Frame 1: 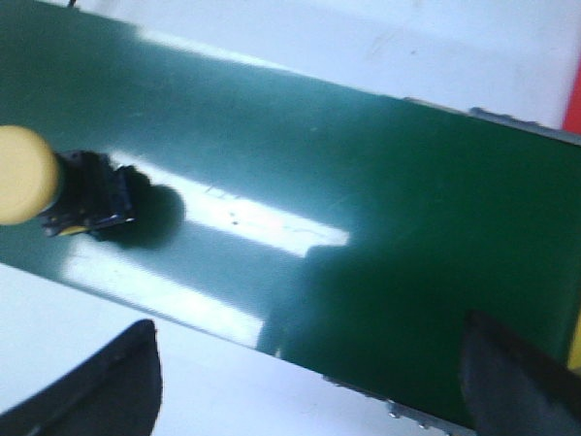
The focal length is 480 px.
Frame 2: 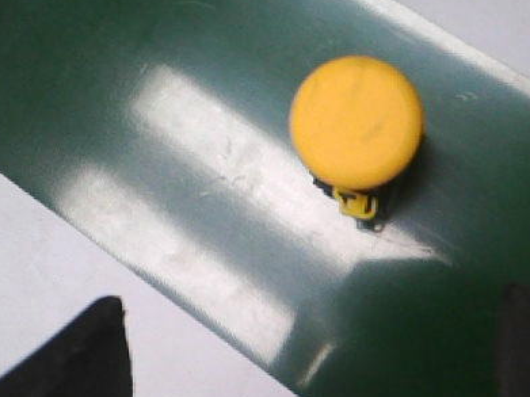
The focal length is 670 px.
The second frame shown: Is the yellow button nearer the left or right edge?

Right

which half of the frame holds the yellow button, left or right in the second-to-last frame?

Left

